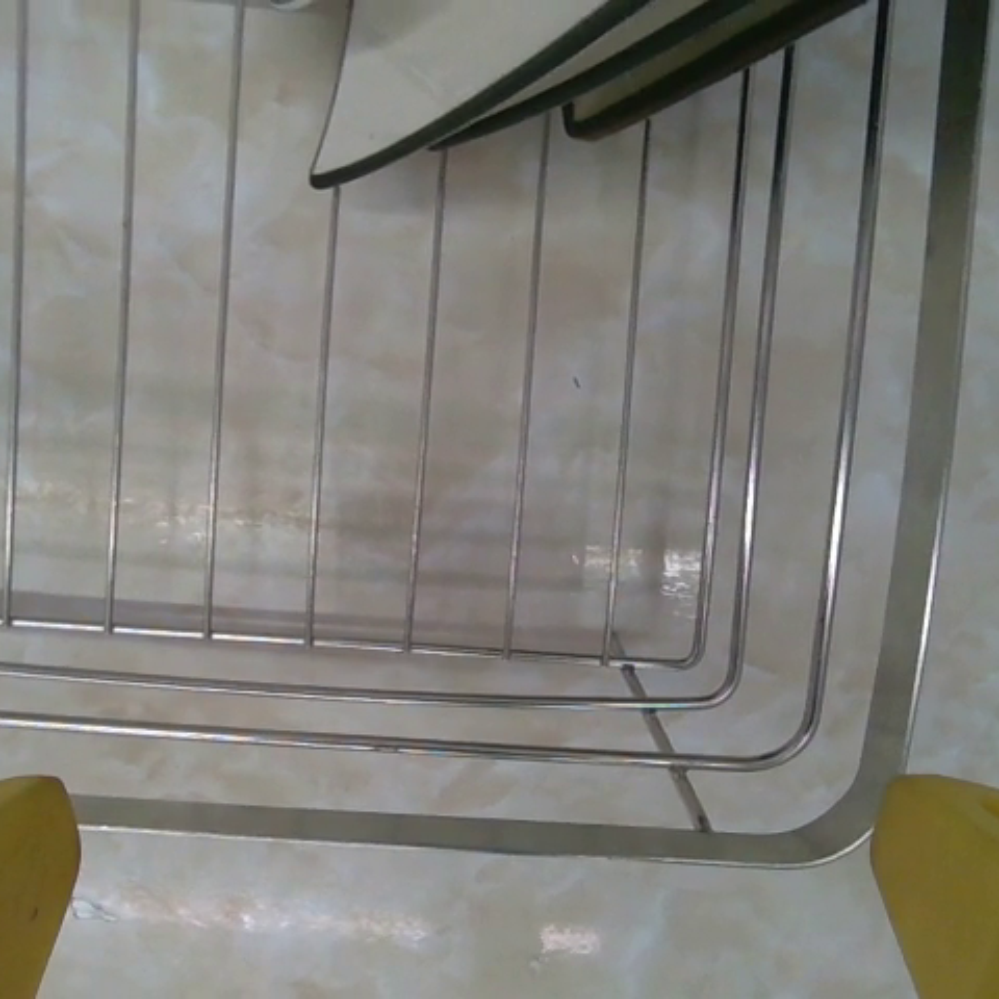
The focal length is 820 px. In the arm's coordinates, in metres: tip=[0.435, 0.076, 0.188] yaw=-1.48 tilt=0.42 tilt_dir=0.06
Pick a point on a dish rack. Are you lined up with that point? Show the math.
Dish rack: at (550, 623)
Going straight down, the gripper lands at: (464, 599)
Error right in the image ~ 0.028 m
Error up in the image ~ -0.009 m
Image right, in the arm's axes = (cos(yaw), sin(yaw)) = (cos(-1.48), sin(-1.48)) = (0.091, -0.996)
Image up, in the arm's axes = (-sin(yaw), cos(yaw)) = (0.996, 0.091)
Move = error right * image right + error up * image up = 0.028 * (0.091, -0.996) + (-0.009) * (0.996, 0.091) = (-0.006, -0.029) m
Target = tip + move = (0.435, 0.076) + (-0.006, -0.029) = (0.429, 0.047) m
Length of the move = sqrt((-0.006)**2 + (-0.029)**2) = 0.030 m
Lined up (within 0.02 m)? 0.030 >= 0.02, so no
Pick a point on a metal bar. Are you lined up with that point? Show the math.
Metal bar: at (236, 67)
Going straight down, the gripper lands at: (464, 599)
Error right in the image ~ -0.071 m
Error up in the image ~ 0.169 m
Image right, in the arm's axes = (cos(yaw), sin(yaw)) = (cos(-1.48), sin(-1.48)) = (0.091, -0.996)
Image up, in the arm's axes = (-sin(yaw), cos(yaw)) = (0.996, 0.091)
Move = error right * image right + error up * image up = -0.071 * (0.091, -0.996) + 0.169 * (0.996, 0.091) = (0.162, 0.086) m
Target = tip + move = (0.435, 0.076) + (0.162, 0.086) = (0.597, 0.162) m
Length of the move = sqrt(0.162**2 + 0.086**2) = 0.183 m
Lined up (within 0.02 m)? 0.183 >= 0.02, so no
